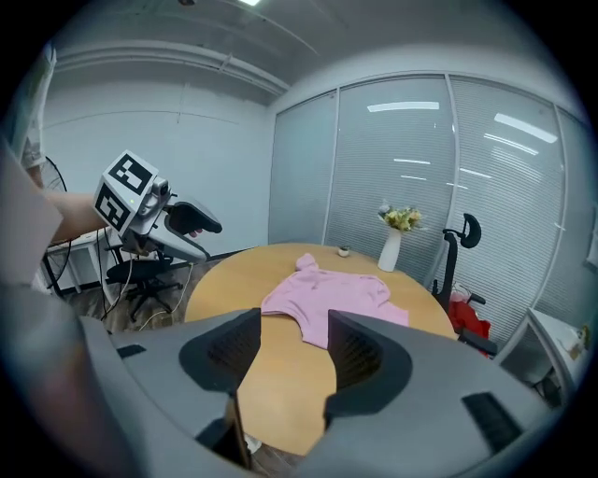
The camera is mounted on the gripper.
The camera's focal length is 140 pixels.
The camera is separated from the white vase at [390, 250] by sixty-six centimetres.
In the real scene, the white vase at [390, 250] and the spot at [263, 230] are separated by one hundred eighty-eight centimetres, point to point.
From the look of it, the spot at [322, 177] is one hundred forty-two centimetres from the camera.
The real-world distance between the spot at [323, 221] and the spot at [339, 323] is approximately one hundred forty-eight centimetres.
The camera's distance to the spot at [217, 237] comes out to one hundred eighty-three centimetres.
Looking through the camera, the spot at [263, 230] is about two hundred twenty-three centimetres away.
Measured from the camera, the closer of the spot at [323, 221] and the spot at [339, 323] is the spot at [339, 323].
